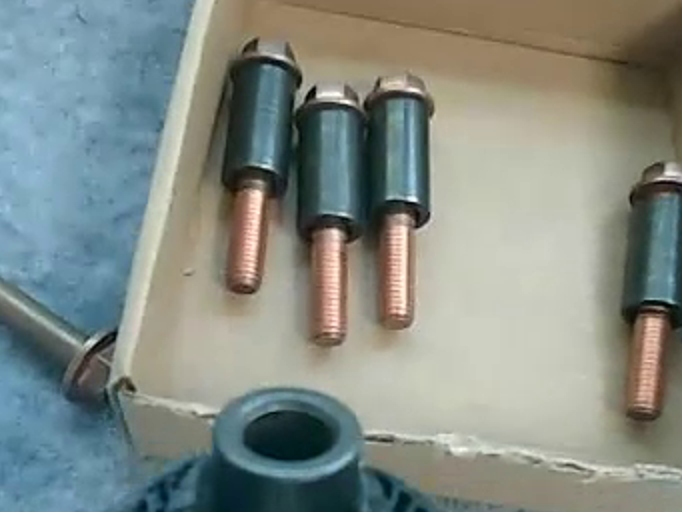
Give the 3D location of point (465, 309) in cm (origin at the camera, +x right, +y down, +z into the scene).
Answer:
(3.4, 1.5, 24.9)

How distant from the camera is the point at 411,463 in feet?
0.636

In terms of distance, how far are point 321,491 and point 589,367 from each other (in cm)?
15.4

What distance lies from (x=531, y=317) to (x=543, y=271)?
15mm

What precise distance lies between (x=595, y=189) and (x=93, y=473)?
0.165 m

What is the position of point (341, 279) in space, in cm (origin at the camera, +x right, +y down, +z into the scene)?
(0.0, 0.6, 23.7)

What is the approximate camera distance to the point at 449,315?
248 mm

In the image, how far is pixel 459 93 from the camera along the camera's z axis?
28.3cm

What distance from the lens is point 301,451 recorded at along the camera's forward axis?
12.2cm

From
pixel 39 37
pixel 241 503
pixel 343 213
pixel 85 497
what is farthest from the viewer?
pixel 39 37

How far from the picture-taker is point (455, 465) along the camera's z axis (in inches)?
7.48

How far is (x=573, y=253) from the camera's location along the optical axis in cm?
26.2

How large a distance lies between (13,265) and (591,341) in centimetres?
15.8

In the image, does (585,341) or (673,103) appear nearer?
(585,341)

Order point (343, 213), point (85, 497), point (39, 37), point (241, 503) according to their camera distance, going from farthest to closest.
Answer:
point (39, 37) → point (343, 213) → point (85, 497) → point (241, 503)

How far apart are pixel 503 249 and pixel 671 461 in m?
0.073

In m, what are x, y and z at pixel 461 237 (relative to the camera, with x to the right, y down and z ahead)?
(0.034, -0.005, 0.260)

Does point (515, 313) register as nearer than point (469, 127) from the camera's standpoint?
Yes

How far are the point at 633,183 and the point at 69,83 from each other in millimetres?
170

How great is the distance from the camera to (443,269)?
254mm

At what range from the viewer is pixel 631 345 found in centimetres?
24.1

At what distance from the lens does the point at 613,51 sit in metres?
0.293
